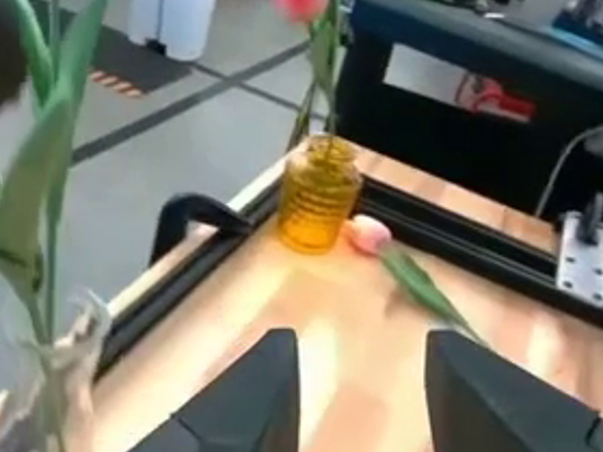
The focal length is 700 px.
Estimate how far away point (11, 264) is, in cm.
23.4
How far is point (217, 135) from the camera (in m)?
2.761
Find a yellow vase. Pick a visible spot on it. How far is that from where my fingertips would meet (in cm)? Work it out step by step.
Where the fingertips would meet: pixel (367, 358), depth: about 11.0 cm
Yellow vase: pixel (323, 182), depth: about 63.0 cm
Ahead = object depth - fingertip depth = 63.0 - 11.0 = 52.0 cm
Right of the fingertips: about 0.8 cm
Down from the fingertips: about -6.7 cm
Total distance = sqrt(ahead^2 + right^2 + down^2) = sqrt(52.0^2 + 0.8^2 + (-6.7)^2) = 52.4 cm
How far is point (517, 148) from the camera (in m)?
1.029
